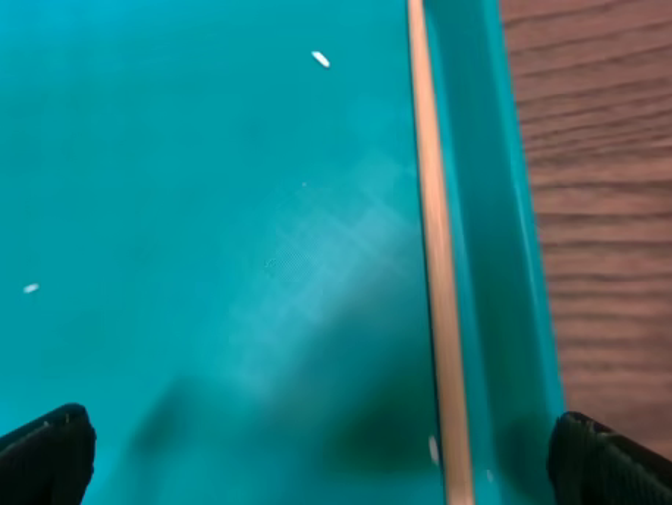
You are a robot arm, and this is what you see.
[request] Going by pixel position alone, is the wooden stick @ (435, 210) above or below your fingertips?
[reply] above
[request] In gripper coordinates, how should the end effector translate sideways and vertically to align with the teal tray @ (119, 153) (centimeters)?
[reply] left 6.3 centimeters, up 3.9 centimeters
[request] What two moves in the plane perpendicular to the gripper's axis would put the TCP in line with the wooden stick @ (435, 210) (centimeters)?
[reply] right 3.2 centimeters, up 2.7 centimeters
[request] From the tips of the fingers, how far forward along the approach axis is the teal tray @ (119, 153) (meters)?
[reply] 0.076 meters
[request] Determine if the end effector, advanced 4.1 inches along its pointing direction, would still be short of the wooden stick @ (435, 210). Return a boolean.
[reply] false
